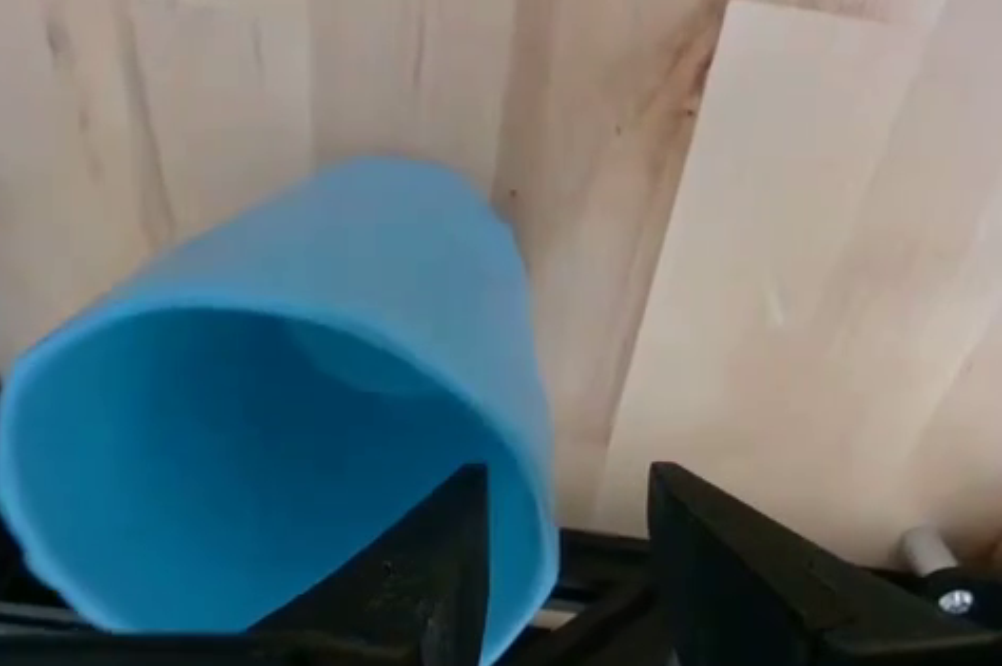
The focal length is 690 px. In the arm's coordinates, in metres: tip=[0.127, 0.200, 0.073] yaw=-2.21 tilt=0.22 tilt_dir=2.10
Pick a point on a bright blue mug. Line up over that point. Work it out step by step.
Bright blue mug: pixel (309, 409)
Where the gripper would land: (580, 266)
Error right in the picture ≈ -0.069 m
Error up in the picture ≈ -0.030 m
Picture right, in the arm's axes = (cos(yaw), sin(yaw)) = (cos(-2.21), sin(-2.21)) = (-0.597, -0.803)
Picture up, in the arm's axes = (-sin(yaw), cos(yaw)) = (0.803, -0.597)
Move = error right × picture right + error up × picture up = -0.069 × (-0.597, -0.803) + (-0.030) × (0.803, -0.597) = (0.017, 0.073) m
Goal = tip + move = (0.127, 0.200) + (0.017, 0.073) = (0.144, 0.273) m
Distance to move = √(0.017² + 0.073²) = 0.075 m
Already lined up (within 0.02 m)? 0.075 ≥ 0.02, so no
